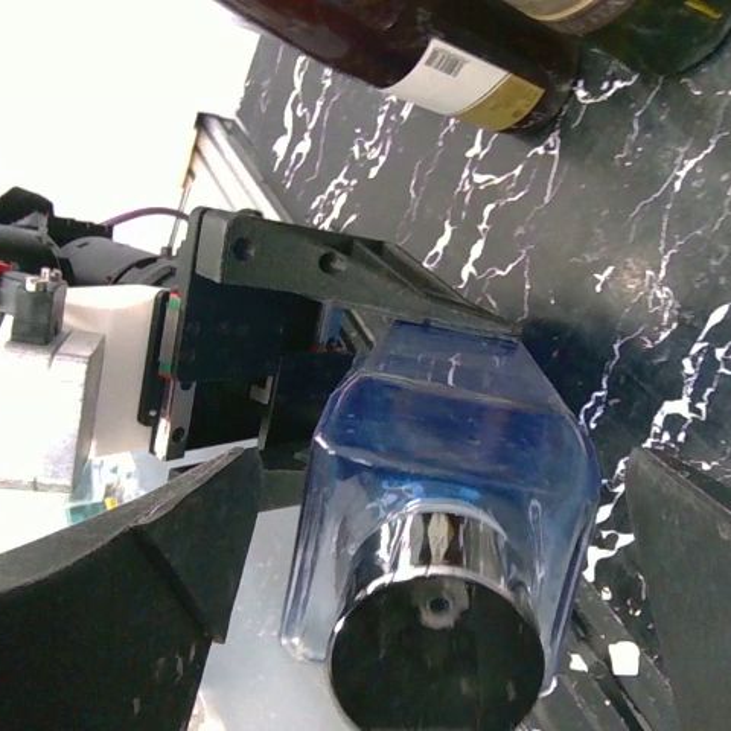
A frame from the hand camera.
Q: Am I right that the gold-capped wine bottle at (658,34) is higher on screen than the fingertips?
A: yes
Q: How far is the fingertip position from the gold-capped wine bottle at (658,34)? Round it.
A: approx 24 cm
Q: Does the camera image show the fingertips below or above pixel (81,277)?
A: below
